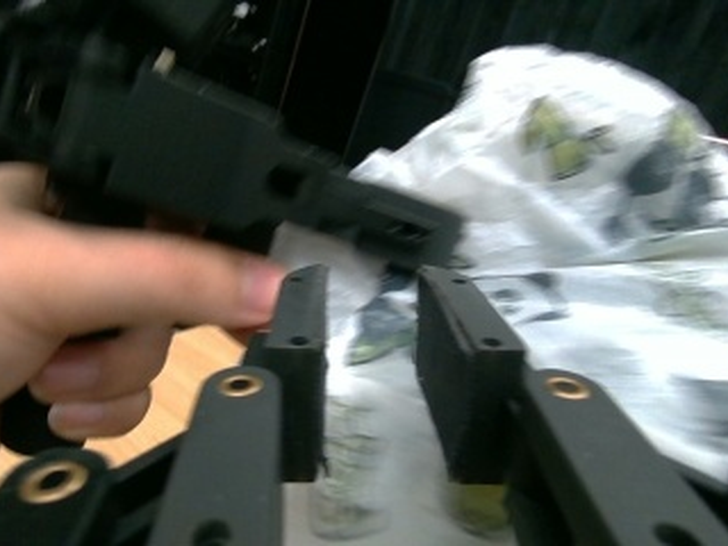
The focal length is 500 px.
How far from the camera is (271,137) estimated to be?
0.365ft

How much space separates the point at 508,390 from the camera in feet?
0.251

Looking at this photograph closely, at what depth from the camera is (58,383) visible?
131 millimetres

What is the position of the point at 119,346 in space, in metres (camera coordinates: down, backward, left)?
(0.021, -0.136, 0.070)

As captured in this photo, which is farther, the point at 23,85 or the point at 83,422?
the point at 83,422

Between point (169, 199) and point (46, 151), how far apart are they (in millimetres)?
27

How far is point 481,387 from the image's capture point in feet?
0.250

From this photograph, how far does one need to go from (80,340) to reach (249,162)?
0.073m

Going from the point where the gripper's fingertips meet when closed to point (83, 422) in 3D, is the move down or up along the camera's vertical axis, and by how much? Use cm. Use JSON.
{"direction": "down", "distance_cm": 3.8}

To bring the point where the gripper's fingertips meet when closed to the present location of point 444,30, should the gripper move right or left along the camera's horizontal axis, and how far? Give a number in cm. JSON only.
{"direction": "right", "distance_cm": 34.6}

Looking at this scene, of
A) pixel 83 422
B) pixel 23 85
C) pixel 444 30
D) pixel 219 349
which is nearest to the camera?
pixel 23 85

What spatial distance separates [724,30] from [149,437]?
83.21 inches

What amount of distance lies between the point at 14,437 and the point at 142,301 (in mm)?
69

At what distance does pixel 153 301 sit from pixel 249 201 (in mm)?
37

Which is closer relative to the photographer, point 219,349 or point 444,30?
point 219,349

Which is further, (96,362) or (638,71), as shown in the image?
(638,71)

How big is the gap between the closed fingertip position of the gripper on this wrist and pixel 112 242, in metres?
0.064

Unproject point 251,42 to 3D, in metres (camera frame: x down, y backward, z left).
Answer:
(-0.641, -1.347, 0.313)

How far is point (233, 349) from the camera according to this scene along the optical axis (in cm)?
68.1

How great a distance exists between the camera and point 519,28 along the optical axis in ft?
6.637

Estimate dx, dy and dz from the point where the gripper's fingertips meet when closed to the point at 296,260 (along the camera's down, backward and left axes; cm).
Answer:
(-1.0, -4.5, 2.2)

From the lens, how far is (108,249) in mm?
116

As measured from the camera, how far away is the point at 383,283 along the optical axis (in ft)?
0.533

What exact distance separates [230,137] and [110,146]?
2.6cm

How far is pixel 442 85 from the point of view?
151.0 centimetres

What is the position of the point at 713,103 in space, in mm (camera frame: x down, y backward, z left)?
(-571, -1741, -1172)

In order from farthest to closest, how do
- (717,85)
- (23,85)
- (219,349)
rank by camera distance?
(717,85) > (219,349) > (23,85)
